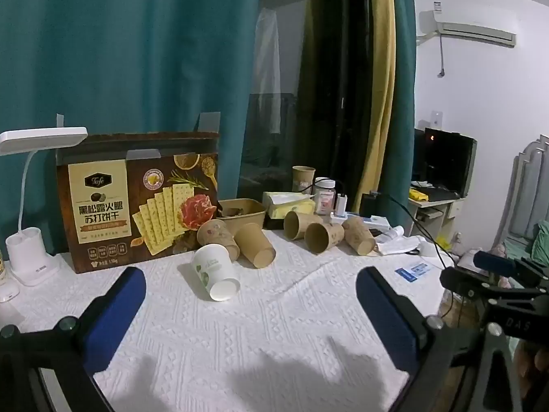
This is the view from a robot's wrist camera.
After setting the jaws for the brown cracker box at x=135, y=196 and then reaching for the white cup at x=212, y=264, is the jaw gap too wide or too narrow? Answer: Too wide.
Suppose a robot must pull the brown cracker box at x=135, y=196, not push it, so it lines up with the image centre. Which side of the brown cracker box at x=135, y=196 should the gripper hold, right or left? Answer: Right.
